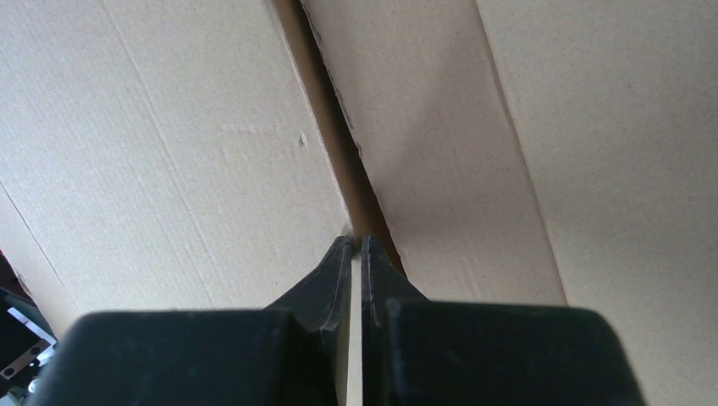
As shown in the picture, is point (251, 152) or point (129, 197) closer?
point (251, 152)

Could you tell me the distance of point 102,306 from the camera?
0.825 ft

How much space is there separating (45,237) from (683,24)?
1.138 ft

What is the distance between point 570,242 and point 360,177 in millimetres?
87

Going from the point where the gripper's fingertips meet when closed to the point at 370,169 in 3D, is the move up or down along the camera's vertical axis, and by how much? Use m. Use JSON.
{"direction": "up", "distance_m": 0.032}

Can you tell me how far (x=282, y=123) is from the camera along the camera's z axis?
151 mm

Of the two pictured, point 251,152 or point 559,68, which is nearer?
point 559,68

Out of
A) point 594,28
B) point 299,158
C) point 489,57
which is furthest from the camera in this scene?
point 299,158

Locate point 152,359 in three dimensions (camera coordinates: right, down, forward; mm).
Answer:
(-18, 14, 31)

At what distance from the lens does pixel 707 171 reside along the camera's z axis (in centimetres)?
10.4

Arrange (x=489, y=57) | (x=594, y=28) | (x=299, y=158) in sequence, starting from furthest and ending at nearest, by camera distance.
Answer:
(x=299, y=158) → (x=489, y=57) → (x=594, y=28)

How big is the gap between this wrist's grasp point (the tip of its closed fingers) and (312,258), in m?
0.025

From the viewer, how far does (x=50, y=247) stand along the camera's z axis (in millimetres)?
252

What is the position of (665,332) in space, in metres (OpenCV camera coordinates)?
(0.112, 0.048, 0.130)

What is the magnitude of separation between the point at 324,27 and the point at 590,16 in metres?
0.091

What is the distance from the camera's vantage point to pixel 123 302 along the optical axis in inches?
9.47

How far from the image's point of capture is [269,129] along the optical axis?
15.5cm

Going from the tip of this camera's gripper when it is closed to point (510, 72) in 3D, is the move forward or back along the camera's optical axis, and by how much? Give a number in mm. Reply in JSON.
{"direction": "back", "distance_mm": 22}

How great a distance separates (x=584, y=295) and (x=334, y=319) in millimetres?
121

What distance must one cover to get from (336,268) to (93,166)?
18.0cm

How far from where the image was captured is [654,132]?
10.8 centimetres

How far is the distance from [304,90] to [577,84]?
3.78 inches

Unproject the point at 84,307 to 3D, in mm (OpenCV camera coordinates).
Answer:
(-197, 78, 261)

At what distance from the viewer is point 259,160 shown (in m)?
0.161

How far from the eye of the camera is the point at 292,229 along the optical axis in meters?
0.167

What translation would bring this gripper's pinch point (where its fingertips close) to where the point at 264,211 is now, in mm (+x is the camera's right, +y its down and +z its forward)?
(-36, -13, 20)

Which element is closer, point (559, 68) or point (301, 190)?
point (559, 68)
